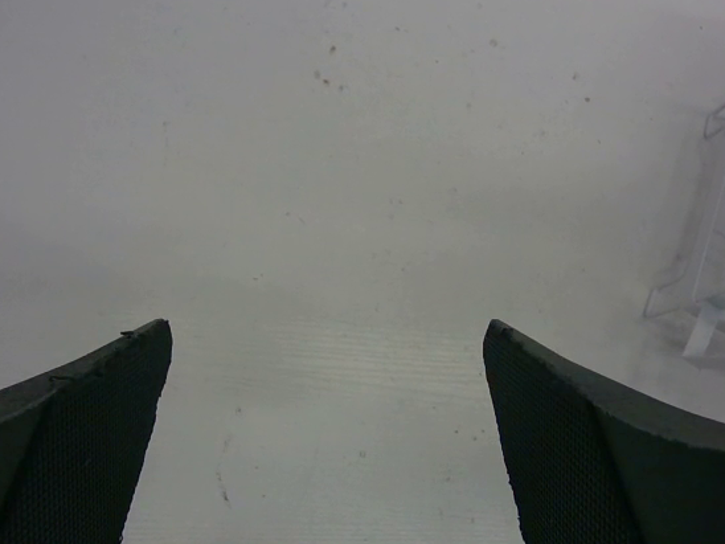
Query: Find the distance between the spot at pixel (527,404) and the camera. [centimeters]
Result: It's about 11.6 cm away.
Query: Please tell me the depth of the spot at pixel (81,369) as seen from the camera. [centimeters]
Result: 10.4 cm, roughly.
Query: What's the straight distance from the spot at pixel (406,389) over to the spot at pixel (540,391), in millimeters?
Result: Straight line: 285 mm.
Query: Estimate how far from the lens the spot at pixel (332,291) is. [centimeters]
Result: Roughly 39.7 cm from the viewpoint.
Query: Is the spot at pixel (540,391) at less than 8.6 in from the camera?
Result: Yes
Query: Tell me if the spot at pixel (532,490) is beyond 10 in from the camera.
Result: No
